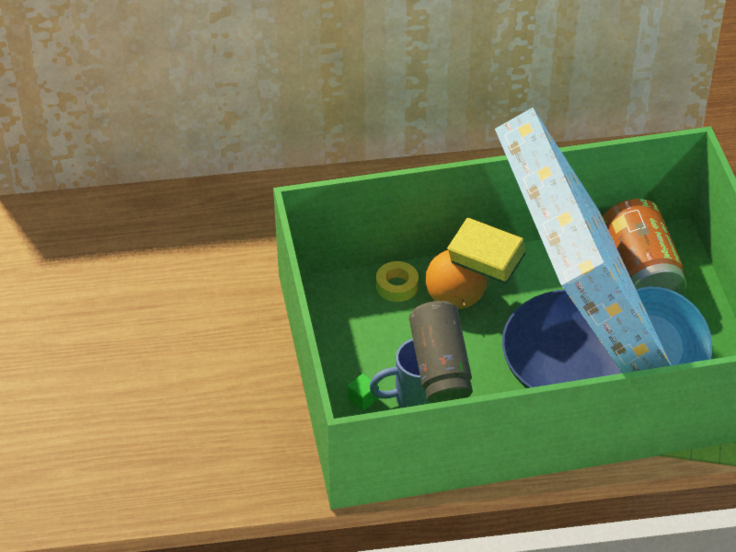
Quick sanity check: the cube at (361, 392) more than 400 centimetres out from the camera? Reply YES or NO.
NO

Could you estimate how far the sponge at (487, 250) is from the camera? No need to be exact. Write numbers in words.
Two hundred thirty-eight centimetres

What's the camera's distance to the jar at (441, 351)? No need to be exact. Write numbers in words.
Two hundred twenty-four centimetres

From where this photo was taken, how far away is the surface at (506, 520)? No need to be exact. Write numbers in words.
Three hundred twenty-seven centimetres

